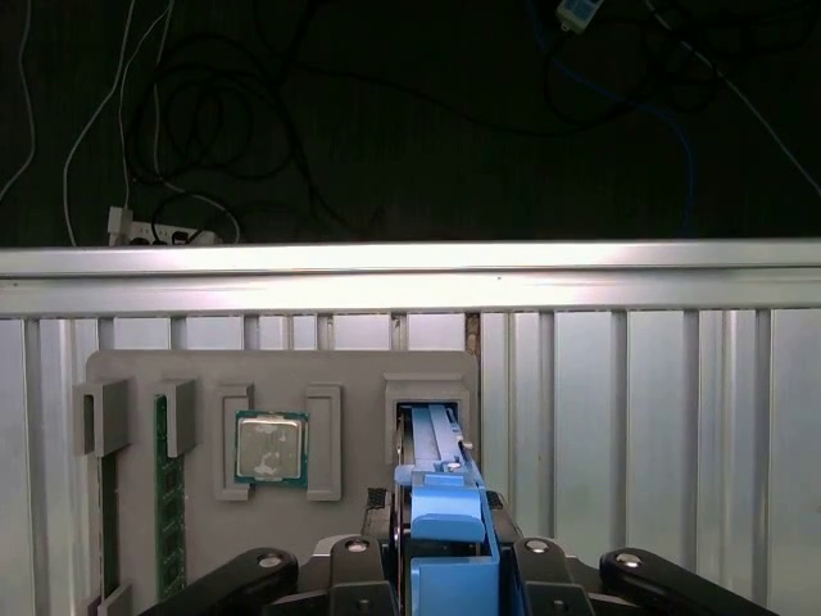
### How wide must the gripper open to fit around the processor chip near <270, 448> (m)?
0.04

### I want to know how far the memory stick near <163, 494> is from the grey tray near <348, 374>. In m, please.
0.11

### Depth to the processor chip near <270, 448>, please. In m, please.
0.25

